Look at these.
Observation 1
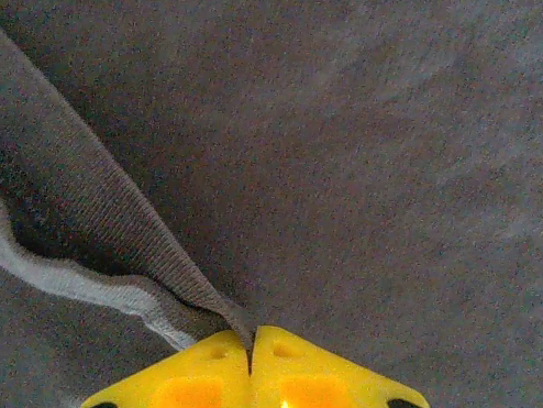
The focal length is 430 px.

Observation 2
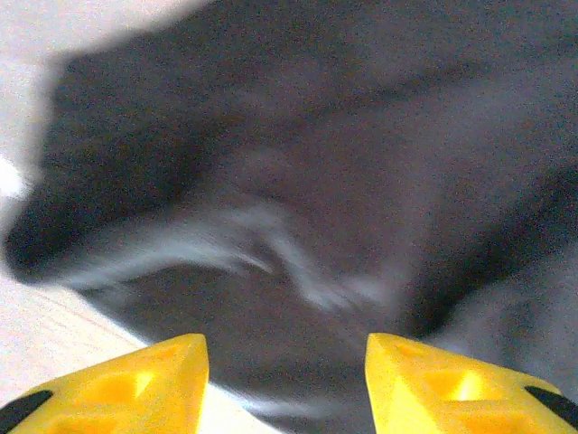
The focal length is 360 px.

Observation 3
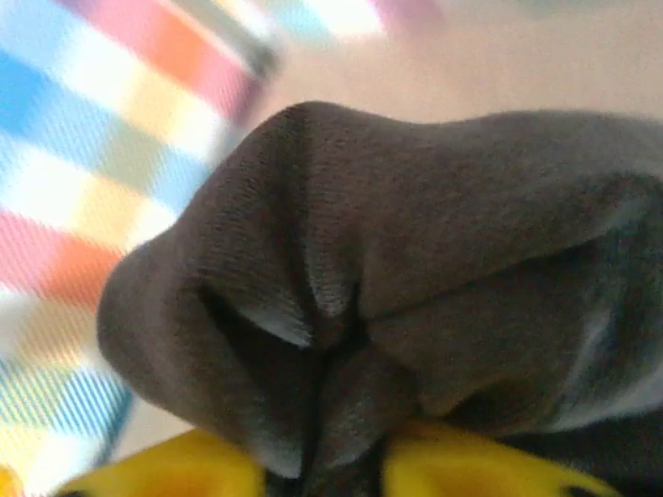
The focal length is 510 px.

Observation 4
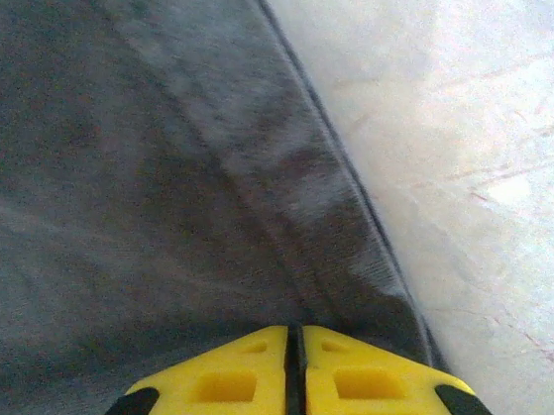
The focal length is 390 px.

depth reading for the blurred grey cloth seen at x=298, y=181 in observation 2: 12 centimetres.
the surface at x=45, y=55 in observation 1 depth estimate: 11 centimetres.
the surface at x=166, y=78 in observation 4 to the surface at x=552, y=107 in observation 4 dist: 8 centimetres.
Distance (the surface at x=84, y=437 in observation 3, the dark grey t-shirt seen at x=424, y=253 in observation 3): 80 centimetres.
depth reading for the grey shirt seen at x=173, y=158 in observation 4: 8 centimetres.
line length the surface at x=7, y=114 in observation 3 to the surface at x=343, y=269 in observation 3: 67 centimetres.
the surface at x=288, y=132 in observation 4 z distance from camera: 8 centimetres.
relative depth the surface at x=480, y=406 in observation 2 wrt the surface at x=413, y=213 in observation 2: -8 centimetres.
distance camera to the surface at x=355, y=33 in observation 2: 11 centimetres.
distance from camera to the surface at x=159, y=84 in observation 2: 10 centimetres.
